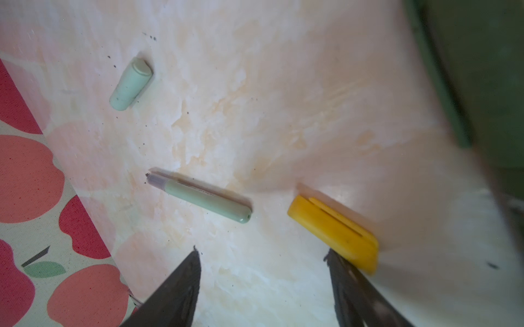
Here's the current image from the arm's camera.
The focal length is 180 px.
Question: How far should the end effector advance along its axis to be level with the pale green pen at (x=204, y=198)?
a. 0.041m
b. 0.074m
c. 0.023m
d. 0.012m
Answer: a. 0.041m

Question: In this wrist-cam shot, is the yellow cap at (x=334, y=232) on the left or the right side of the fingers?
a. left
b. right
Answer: b. right

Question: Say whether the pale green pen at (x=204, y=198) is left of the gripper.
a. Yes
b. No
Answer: a. Yes

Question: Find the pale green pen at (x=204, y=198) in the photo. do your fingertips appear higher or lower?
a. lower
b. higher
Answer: a. lower

